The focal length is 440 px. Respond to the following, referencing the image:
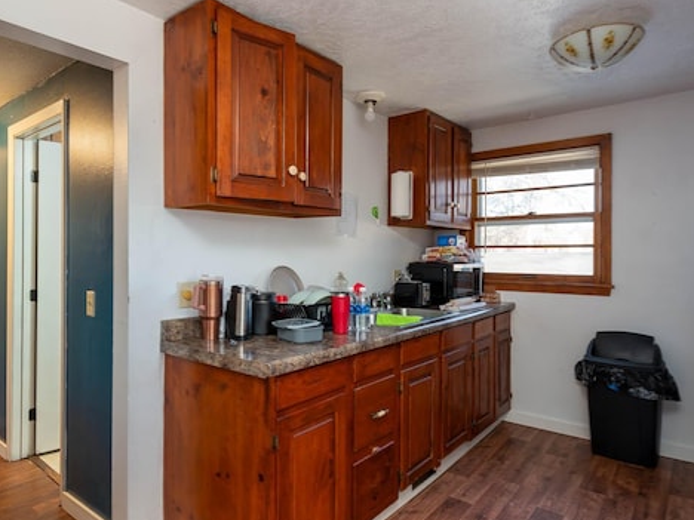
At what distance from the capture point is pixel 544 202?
337 centimetres

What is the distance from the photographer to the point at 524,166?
348cm

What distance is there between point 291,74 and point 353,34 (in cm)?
35

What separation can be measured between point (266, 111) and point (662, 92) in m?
2.55

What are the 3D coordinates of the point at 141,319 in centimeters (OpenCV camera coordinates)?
(-85, 25, 184)

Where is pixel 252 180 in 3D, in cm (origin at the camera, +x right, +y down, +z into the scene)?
(-39, -33, 187)

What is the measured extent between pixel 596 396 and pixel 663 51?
201cm

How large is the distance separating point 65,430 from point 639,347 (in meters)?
3.43

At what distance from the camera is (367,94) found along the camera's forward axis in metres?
2.79

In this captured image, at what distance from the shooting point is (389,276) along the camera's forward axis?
3.36 metres

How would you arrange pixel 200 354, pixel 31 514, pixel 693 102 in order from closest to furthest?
pixel 200 354 → pixel 31 514 → pixel 693 102

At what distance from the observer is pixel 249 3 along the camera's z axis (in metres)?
1.83

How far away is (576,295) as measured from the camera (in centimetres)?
320

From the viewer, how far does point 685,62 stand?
2378 mm

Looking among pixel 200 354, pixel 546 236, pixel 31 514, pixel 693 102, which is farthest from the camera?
pixel 546 236

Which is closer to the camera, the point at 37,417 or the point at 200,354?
the point at 200,354

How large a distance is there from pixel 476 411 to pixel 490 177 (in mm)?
1880

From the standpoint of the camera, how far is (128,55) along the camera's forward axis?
1.83 meters

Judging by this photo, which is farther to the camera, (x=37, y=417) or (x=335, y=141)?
(x=37, y=417)

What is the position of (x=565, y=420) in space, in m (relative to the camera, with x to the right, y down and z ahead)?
(1.62, 1.19, 3.21)

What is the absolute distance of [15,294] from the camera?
2.77 meters

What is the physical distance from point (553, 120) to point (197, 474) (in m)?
3.25

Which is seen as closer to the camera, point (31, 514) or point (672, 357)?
point (31, 514)
